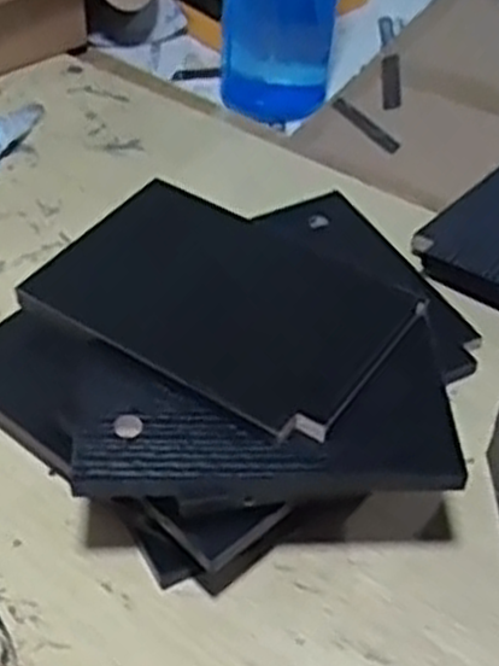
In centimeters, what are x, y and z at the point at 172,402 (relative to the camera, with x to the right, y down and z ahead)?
(-4.2, 3.8, 52.1)

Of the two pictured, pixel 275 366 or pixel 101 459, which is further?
pixel 275 366

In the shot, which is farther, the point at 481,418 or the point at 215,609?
the point at 481,418

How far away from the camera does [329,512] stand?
560 millimetres

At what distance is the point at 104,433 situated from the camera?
511mm

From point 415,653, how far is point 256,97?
0.525 m

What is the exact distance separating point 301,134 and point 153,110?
0.134 meters

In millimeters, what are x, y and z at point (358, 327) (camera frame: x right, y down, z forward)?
(66, -3, 589)

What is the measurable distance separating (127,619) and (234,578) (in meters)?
0.065

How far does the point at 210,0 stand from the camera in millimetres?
893

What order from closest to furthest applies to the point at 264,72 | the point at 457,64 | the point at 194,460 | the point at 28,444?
the point at 194,460 < the point at 28,444 < the point at 264,72 < the point at 457,64

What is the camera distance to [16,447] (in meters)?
0.603

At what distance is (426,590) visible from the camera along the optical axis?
21.26 inches

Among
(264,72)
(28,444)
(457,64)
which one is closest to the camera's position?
(28,444)

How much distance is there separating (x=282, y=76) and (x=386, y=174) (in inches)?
5.57

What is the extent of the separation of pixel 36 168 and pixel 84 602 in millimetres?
399

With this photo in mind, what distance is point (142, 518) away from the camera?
0.536 metres

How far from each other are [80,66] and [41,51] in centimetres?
4.1

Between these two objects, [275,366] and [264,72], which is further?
[264,72]

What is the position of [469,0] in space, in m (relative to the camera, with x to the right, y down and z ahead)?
(0.213, -0.323, 0.944)

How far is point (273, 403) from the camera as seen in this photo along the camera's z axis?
0.623 meters

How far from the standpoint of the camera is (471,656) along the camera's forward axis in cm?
52.0

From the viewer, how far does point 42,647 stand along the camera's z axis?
512mm
